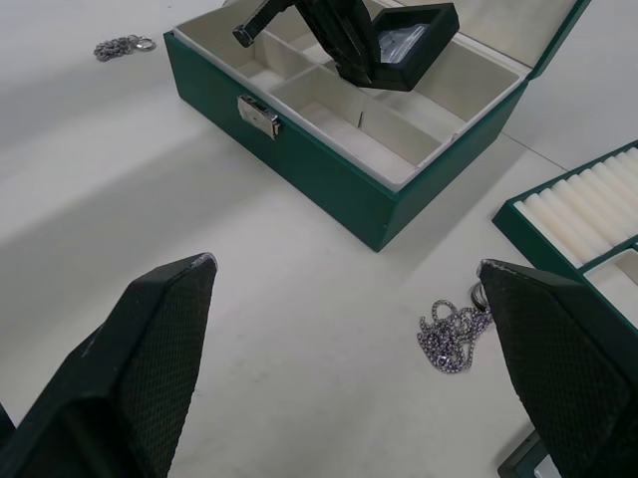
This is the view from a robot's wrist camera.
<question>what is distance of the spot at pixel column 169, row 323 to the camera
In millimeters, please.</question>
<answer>72</answer>
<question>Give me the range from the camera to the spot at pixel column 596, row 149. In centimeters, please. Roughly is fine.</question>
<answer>33</answer>
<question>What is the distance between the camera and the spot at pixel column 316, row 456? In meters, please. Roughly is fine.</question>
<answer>0.19</answer>
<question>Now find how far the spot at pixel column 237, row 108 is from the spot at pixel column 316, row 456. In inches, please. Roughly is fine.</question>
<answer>9</answer>
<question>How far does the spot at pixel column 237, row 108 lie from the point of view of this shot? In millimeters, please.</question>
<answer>282</answer>
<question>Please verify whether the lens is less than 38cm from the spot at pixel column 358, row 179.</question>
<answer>Yes</answer>
